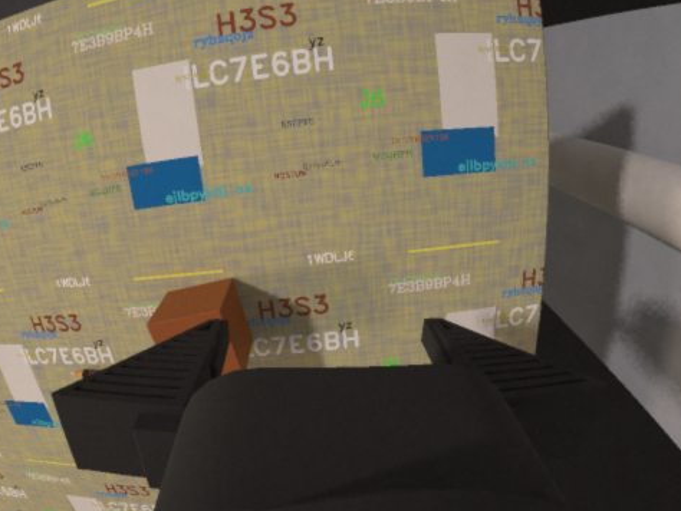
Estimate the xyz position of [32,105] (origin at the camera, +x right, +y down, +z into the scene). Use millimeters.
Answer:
(-193, -94, 231)

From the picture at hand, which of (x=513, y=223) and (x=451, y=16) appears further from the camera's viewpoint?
(x=513, y=223)

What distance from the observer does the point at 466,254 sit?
28.4 cm

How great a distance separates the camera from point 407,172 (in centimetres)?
26.4

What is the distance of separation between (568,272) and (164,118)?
0.742 metres

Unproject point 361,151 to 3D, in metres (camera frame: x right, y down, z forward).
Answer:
(0.012, -0.059, 0.258)

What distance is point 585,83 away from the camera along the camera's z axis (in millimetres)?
614

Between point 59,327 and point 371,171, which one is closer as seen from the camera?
point 371,171

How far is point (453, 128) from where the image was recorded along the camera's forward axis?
25.6 cm

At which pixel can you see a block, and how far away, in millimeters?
(203, 307), 244 millimeters

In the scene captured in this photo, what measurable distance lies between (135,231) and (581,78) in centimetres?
67.8

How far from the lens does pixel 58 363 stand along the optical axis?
0.971 ft

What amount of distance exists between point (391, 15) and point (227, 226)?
0.156 m

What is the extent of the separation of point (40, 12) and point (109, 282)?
0.183 meters

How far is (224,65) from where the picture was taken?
9.25 inches

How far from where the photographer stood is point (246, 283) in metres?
0.281

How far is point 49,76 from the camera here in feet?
0.742
